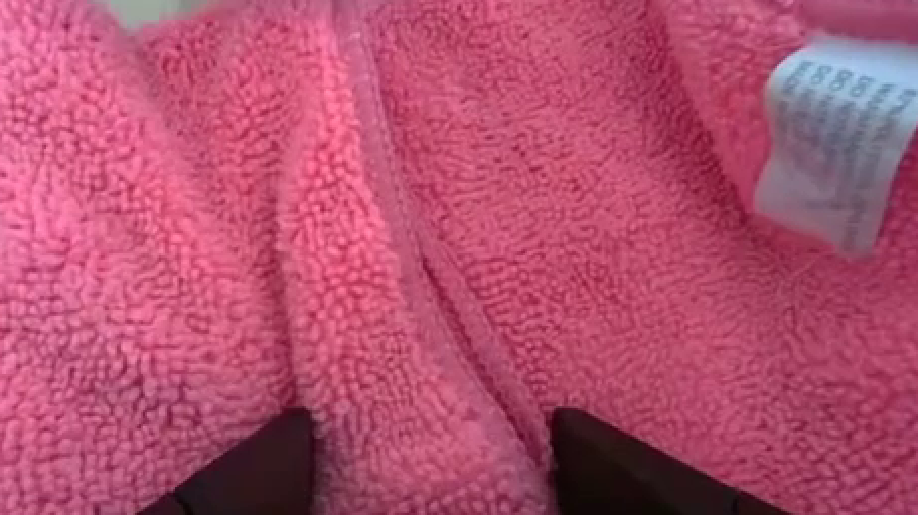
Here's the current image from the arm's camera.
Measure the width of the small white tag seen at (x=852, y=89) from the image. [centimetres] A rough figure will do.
2 cm
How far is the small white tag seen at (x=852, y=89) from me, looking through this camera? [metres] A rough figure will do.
0.09 m
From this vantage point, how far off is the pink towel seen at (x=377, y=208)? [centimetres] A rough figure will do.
11 cm
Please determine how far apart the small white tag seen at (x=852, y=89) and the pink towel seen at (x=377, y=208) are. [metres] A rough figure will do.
0.07 m
